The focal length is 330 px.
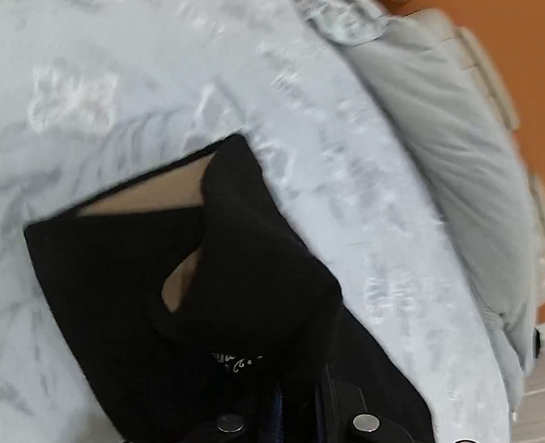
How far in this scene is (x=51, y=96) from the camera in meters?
0.163

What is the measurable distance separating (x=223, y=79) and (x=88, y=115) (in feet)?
0.512

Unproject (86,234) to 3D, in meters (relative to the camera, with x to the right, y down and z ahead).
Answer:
(-0.089, 0.003, 0.140)

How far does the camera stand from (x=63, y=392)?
114mm

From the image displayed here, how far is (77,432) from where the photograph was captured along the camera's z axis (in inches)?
4.30

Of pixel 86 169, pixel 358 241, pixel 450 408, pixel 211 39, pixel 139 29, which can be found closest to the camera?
pixel 86 169

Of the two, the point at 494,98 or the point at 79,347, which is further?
the point at 494,98

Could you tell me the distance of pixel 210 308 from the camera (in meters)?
0.143

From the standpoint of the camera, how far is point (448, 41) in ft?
4.316

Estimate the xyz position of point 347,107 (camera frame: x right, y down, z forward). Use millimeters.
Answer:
(129, -207, 555)

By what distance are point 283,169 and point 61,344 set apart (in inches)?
9.65

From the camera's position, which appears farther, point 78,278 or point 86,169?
point 86,169

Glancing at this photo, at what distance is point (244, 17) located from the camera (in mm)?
403

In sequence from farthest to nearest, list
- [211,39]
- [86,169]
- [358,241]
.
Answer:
1. [358,241]
2. [211,39]
3. [86,169]

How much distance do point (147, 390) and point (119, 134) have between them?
0.154m

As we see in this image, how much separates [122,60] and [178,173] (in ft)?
0.370

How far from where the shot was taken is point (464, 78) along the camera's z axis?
682mm

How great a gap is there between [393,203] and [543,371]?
2.188m

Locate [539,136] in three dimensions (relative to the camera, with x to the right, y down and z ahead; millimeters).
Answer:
(1493, -578, 1391)

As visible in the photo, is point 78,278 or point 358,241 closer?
point 78,278

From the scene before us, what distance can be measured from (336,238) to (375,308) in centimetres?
9.4

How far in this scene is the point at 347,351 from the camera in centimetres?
24.1

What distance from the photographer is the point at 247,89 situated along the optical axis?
327 millimetres
